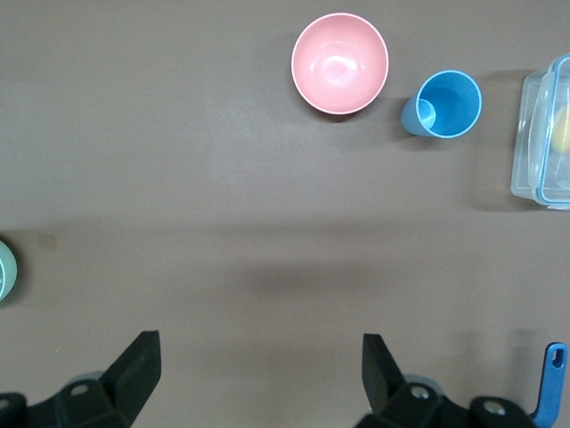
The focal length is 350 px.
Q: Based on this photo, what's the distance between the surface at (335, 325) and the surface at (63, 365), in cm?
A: 47.7 centimetres
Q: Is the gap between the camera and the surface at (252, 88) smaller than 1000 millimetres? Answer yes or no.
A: yes
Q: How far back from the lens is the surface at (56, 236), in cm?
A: 56.4 centimetres
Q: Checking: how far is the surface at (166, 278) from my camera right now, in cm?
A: 57.2 centimetres
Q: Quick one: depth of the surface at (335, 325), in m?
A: 0.580 metres
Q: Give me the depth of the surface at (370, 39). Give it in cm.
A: 48.0 centimetres
